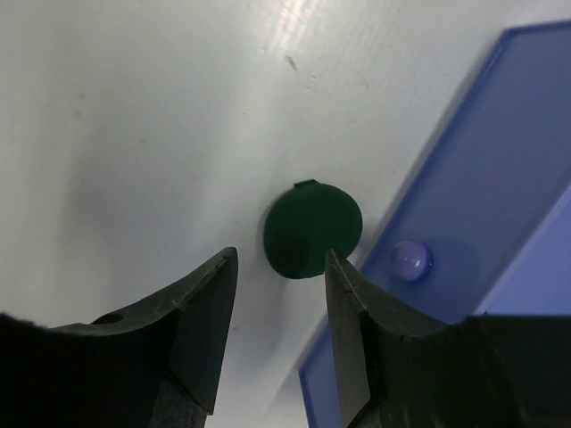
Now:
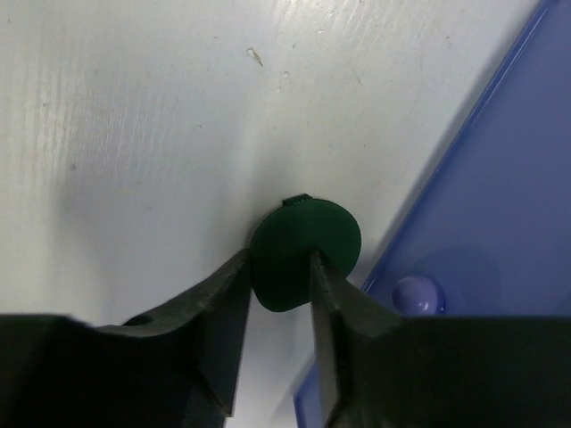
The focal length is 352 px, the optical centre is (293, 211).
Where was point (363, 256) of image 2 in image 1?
[364, 235]
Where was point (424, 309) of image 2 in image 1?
[416, 265]
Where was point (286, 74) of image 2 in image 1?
[313, 78]
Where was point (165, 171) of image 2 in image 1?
[212, 149]
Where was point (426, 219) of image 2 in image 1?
[417, 202]
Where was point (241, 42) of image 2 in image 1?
[282, 52]
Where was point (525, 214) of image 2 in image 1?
[492, 185]
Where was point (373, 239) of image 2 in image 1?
[373, 219]
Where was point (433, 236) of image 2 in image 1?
[423, 214]
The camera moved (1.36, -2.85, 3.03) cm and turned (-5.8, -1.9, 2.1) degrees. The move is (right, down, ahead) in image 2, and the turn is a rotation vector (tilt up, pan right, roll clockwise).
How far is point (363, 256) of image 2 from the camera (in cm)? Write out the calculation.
In image 1: (364, 235)
Lens distortion: small
Corrected for the turn = (364, 235) rotated by (5.8, 1.9, -2.1) degrees = (376, 197)
Disparity in y = 197 − 256 = -59 px
Pixels from centre = 197 − 211 = -14 px
Depth = (focal length × move down − pixels from centre × move ahead) / disparity = (352 × (-2.85) − (-14) × 3.03) / (-59) = (-1003.2 − (-42.42)) / (-59) = -960.78 / (-59) = 16.3 cm
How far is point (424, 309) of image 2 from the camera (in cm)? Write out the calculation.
In image 1: (416, 265)
Lens distortion: small
Corrected for the turn = (416, 265) rotated by (5.8, 1.9, -2.1) degrees = (429, 225)
Disparity in y = 225 − 309 = -84 px
Pixels from centre = 225 − 211 = 14 px
Depth = (focal length × move down − pixels from centre × move ahead) / disparity = (352 × (-2.85) − 14 × 3.03) / (-84) = (-1003.2 − 42.42) / (-84) = -1045.62 / (-84) = 12.4 cm
